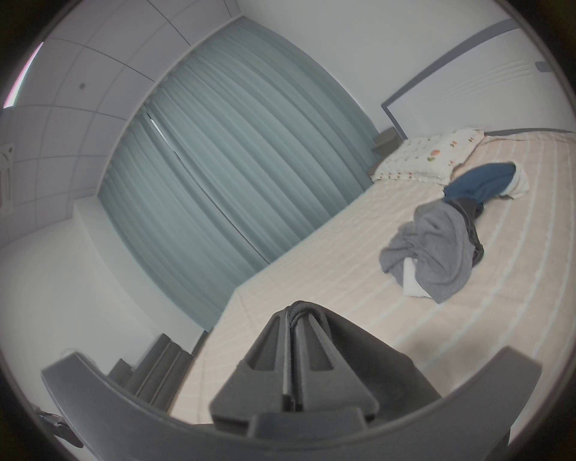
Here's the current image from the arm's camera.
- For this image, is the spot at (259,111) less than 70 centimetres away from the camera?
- No.
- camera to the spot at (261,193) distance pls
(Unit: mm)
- 1418 millimetres.
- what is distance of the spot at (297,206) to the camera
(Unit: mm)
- 1439 millimetres.
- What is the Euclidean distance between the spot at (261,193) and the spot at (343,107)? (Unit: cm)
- 116.8 centimetres.
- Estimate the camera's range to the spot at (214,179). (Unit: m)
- 1.393 metres.
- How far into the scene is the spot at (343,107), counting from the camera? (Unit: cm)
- 120.9 centimetres.
